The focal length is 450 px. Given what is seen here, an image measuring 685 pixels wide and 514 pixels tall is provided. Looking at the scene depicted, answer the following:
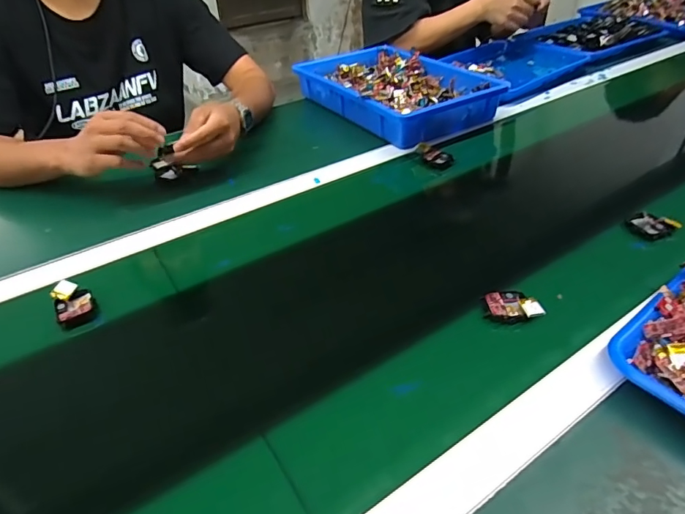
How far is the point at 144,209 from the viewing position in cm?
64.8

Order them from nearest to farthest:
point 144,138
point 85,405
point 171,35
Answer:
point 144,138, point 85,405, point 171,35

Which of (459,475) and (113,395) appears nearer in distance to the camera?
(459,475)

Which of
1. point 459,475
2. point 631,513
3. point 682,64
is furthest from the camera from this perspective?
point 682,64

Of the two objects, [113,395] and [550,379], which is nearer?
[550,379]

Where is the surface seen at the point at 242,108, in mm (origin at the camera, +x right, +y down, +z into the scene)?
(-157, -232, 711)

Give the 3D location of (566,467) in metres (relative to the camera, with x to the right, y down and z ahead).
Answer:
(0.165, 0.155, 0.334)

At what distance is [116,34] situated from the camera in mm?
813

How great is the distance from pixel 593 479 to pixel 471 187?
118.0 cm

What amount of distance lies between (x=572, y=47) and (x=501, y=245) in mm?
596

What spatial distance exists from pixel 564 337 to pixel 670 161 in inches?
54.00

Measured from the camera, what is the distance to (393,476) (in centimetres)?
33.4

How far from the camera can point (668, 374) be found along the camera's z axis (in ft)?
1.209

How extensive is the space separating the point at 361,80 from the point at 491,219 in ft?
2.408

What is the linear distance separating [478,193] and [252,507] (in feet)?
4.108

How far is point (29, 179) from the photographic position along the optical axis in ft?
2.161

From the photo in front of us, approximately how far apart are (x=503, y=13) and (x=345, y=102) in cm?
46.1

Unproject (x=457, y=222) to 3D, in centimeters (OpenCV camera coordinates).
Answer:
(37.5, -11.1, 147.5)

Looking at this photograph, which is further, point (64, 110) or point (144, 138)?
point (64, 110)

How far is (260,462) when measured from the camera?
353 mm

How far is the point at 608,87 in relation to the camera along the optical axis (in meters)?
1.633

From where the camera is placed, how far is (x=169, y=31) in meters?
0.859

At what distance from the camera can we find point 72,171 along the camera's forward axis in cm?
62.3
